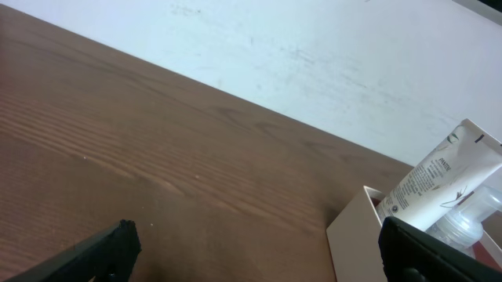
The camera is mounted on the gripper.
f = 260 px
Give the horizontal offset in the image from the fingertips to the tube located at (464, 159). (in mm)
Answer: right: 189 millimeters
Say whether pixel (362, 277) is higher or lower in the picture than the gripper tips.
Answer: lower
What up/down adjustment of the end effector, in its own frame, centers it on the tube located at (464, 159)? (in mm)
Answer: down: 41 millimeters
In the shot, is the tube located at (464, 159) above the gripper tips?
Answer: yes
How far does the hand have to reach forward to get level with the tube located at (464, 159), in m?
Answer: 0.125 meters
